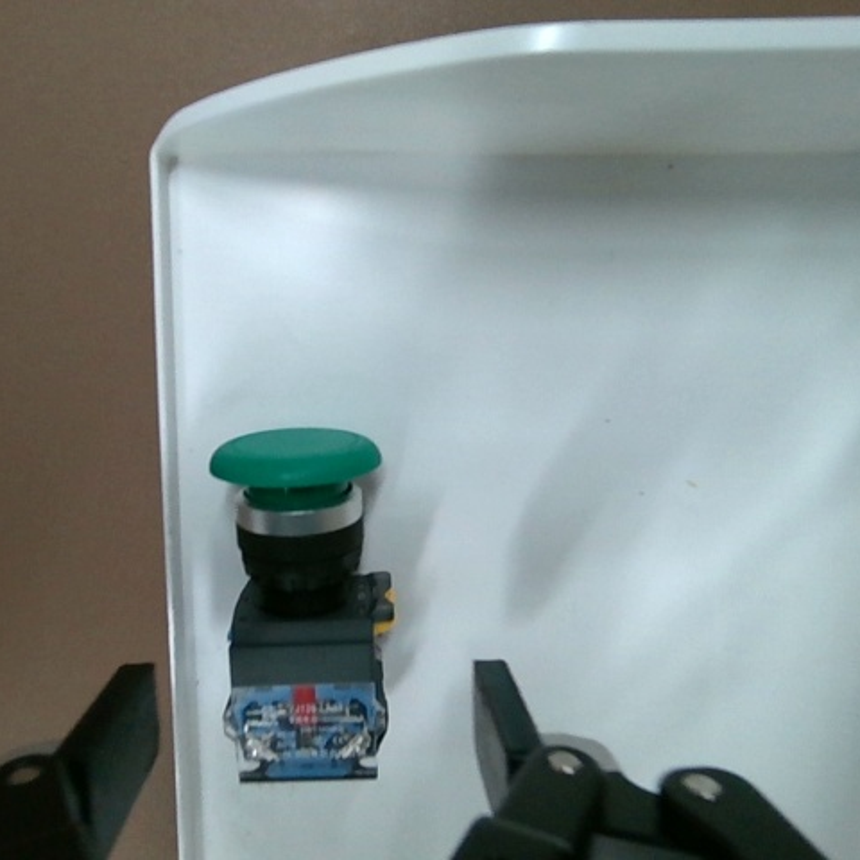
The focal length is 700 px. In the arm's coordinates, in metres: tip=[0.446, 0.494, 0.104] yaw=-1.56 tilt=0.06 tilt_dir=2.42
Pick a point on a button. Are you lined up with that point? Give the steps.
Button: pixel (301, 592)
Where the gripper would land: (327, 607)
Offset right in the image: about -0.008 m
Offset up in the image: about 0.004 m
Image right, in the arm's axes = (cos(yaw), sin(yaw)) = (cos(-1.56), sin(-1.56)) = (0.011, -1.000)
Image up, in the arm's axes = (-sin(yaw), cos(yaw)) = (1.000, 0.011)
Move = offset right * image right + offset up * image up = -0.008 * (0.011, -1.000) + 0.004 * (1.000, 0.011) = (0.004, 0.008) m
New position = tip + move = (0.446, 0.494) + (0.004, 0.008) = (0.450, 0.502) m
Distance to move = sqrt(0.004^2 + 0.008^2) = 0.009 m
Lined up (within 0.02 m)? 0.009 < 0.02, so yes
